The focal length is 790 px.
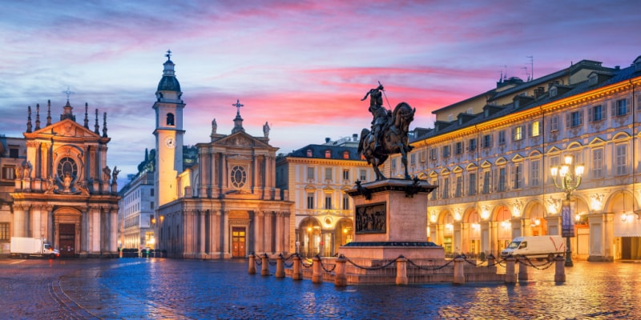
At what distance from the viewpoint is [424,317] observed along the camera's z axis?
56.9 feet

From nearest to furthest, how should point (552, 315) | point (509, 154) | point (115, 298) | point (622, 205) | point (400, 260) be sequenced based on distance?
point (552, 315)
point (115, 298)
point (400, 260)
point (622, 205)
point (509, 154)

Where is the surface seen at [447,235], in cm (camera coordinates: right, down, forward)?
(1255, 748, 7850)

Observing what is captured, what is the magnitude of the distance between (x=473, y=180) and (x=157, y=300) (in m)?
54.2

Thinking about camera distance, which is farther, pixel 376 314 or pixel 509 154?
pixel 509 154

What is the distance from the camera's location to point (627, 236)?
180 ft

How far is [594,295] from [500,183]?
153 feet

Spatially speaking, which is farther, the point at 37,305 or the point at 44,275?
the point at 44,275

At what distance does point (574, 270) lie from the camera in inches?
1578

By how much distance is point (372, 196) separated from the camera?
30828 millimetres

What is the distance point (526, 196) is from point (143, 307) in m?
50.1

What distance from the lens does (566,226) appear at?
145 feet

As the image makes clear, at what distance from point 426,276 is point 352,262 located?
276cm

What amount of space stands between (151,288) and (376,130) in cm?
1086

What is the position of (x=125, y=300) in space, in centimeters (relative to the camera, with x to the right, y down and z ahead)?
(-532, 383, 2166)

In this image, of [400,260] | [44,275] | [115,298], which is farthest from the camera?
[44,275]

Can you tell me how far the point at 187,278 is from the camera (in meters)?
35.3

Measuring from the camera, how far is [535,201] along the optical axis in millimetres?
64000

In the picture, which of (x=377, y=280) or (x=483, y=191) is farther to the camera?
(x=483, y=191)

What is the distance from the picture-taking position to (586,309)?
752 inches

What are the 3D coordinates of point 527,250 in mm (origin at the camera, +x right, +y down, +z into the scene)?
(14507, 6370, 55625)

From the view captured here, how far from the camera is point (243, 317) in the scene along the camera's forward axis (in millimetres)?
17594

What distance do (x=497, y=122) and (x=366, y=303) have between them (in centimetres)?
5115
